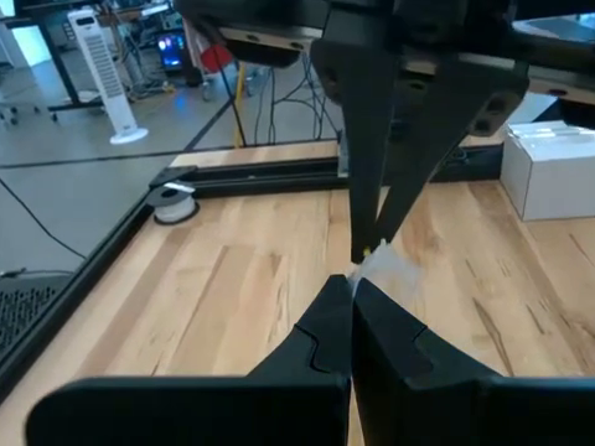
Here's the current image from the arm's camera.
[request] I'd like to know which is nearer the camera: the point at (174, 105) or the point at (83, 301).
[reply] point at (83, 301)
[request] Find the depth of the point at (521, 131). Report lengths in centimetres. Number only.
[reply] 47.5
[request] Estimate the distance that separates the point at (340, 224) and the point at (51, 278). Report lengths in centimetres. Number only.
[reply] 59.3
[request] Give me the depth of the point at (51, 278). Report lengths in centimetres. Number only.
[reply] 77.4
